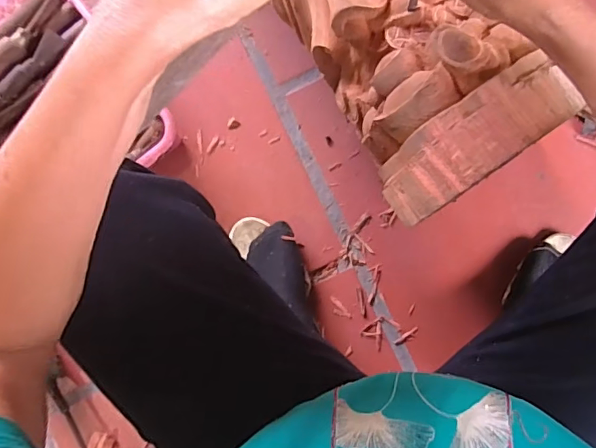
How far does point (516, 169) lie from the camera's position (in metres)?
0.644

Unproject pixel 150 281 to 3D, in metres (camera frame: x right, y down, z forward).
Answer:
(-0.100, 0.040, 0.375)

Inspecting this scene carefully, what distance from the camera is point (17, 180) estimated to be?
0.262 metres

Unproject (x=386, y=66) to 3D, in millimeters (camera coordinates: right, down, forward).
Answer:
(81, -140, 417)

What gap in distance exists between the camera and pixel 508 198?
647mm

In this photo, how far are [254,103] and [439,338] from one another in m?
0.436

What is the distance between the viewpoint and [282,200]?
0.729 metres

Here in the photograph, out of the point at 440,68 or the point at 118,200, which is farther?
the point at 440,68

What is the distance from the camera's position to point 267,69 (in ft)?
2.404

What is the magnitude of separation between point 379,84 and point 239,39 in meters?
0.377

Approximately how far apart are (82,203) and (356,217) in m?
0.457

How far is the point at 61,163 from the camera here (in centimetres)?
26.3

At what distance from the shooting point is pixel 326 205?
2.331ft

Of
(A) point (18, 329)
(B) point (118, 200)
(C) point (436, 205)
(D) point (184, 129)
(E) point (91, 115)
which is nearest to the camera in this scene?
(E) point (91, 115)

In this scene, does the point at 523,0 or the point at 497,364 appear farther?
the point at 497,364

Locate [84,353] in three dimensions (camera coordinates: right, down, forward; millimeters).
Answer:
(-148, 92, 388)

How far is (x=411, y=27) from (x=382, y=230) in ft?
1.072

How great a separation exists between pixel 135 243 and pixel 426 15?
308 millimetres

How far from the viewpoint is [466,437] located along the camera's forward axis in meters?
0.292

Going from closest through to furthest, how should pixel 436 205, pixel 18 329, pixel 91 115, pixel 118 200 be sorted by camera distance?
1. pixel 91 115
2. pixel 18 329
3. pixel 118 200
4. pixel 436 205

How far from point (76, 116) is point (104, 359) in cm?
21.2

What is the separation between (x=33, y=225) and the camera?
0.278m

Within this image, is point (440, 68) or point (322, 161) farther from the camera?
point (322, 161)
